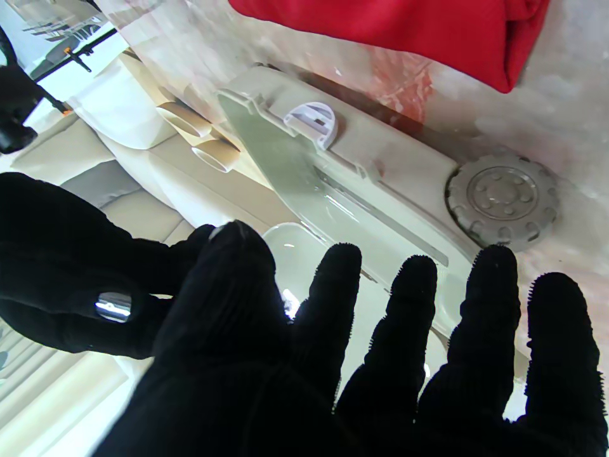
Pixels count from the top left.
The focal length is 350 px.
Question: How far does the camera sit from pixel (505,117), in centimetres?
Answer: Around 16.9 centimetres.

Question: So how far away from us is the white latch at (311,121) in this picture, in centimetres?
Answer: Around 21.7 centimetres.

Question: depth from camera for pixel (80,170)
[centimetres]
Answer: Around 78.1 centimetres.

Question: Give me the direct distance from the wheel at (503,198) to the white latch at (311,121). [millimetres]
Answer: Around 120 millimetres.

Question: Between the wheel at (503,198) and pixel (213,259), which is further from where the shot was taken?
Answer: The wheel at (503,198).

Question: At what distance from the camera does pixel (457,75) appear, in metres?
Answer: Around 0.176 metres.

